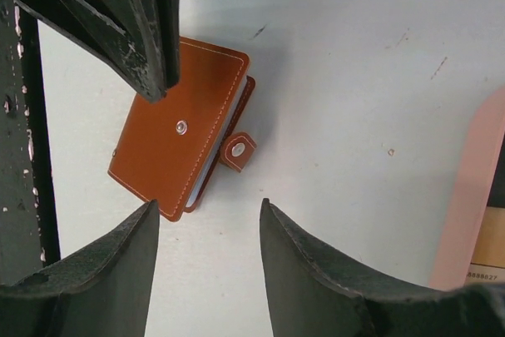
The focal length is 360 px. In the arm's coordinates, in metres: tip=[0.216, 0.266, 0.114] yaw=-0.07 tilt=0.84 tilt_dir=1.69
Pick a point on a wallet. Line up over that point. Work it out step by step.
Wallet: at (178, 139)
Spot straight below the gripper: (239, 183)
Gap right in the image: about -0.032 m
Gap up in the image: about 0.031 m
Image right, in the arm's axes = (cos(yaw), sin(yaw)) = (cos(-0.07), sin(-0.07)) = (0.998, -0.070)
Image up, in the arm's axes = (-sin(yaw), cos(yaw)) = (0.070, 0.998)
Move = gap right * image right + gap up * image up = -0.032 * (0.998, -0.070) + 0.031 * (0.070, 0.998) = (-0.030, 0.033) m
Target = tip + move = (0.216, 0.266) + (-0.030, 0.033) = (0.186, 0.299) m
Distance to move = sqrt((-0.030)^2 + 0.033^2) = 0.045 m
Lined up to begin with (within 0.02 m)? 0.045 >= 0.02, so no
